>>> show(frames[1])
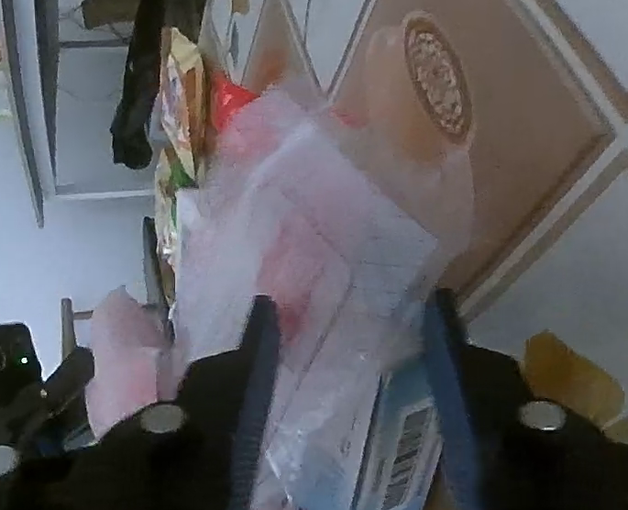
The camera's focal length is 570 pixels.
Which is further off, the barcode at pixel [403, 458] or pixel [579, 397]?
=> barcode at pixel [403, 458]
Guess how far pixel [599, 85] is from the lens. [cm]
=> 9.3
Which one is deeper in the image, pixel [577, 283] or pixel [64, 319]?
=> pixel [64, 319]
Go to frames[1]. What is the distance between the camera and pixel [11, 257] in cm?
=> 187.9
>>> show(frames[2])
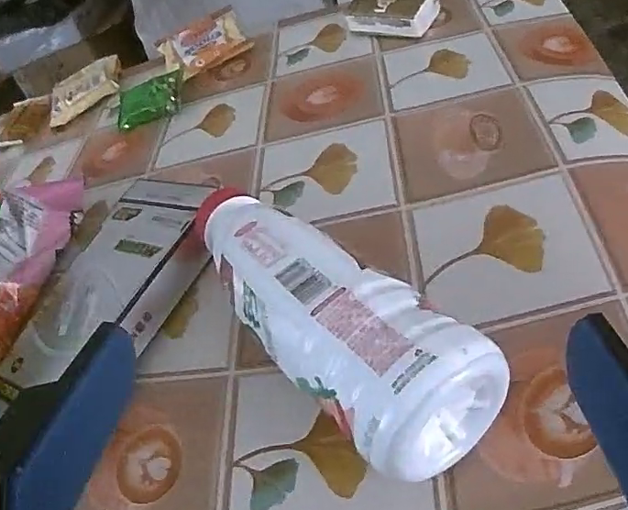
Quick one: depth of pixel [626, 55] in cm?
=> 108.9
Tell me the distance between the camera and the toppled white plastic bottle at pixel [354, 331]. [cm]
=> 20.9
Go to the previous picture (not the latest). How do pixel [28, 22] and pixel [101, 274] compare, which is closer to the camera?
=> pixel [28, 22]
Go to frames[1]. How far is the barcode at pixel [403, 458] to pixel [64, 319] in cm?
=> 169.4
